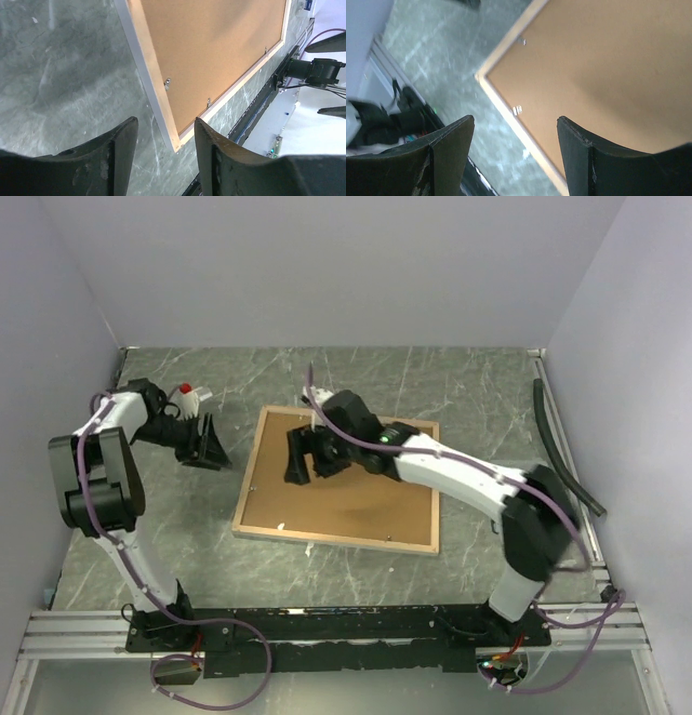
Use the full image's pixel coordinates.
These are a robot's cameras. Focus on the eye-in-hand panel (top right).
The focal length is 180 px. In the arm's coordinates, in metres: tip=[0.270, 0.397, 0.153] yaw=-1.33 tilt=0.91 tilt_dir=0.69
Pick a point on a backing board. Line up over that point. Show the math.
Backing board: at (598, 69)
Where the gripper would land: (562, 103)
Offset right in the image: about 0.049 m
Offset up in the image: about 0.050 m
Image right, in the arm's axes = (cos(yaw), sin(yaw)) = (cos(-1.33), sin(-1.33)) = (0.238, -0.971)
Image up, in the arm's axes = (-sin(yaw), cos(yaw)) = (0.971, 0.238)
Move = offset right * image right + offset up * image up = 0.049 * (0.238, -0.971) + 0.050 * (0.971, 0.238) = (0.060, -0.036) m
Target = tip + move = (0.270, 0.397) + (0.060, -0.036) = (0.330, 0.361) m
Distance to move = sqrt(0.060^2 + (-0.036)^2) = 0.070 m
Lined up already (within 0.02 m)? 0.070 >= 0.02, so no
